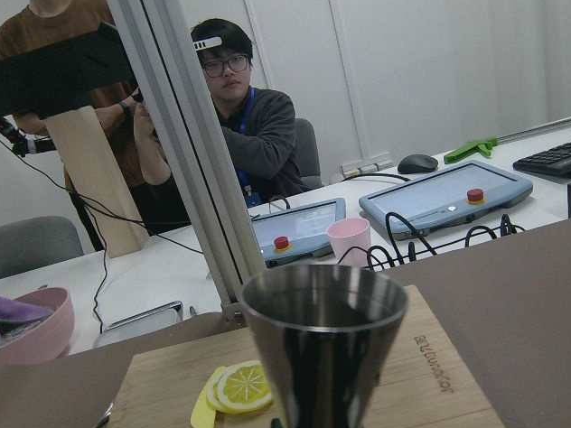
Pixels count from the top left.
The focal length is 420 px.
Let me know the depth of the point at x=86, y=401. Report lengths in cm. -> Maybe 45.7 cm.
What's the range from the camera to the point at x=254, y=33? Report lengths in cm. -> 218.4 cm or so.
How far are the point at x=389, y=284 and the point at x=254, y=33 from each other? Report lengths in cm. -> They're about 227.9 cm apart.
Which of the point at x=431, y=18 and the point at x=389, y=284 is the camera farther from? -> That would be the point at x=431, y=18.
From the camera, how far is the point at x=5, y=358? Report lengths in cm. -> The depth is 64.2 cm.
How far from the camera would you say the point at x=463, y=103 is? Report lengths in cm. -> The point at x=463, y=103 sits about 238.3 cm away.
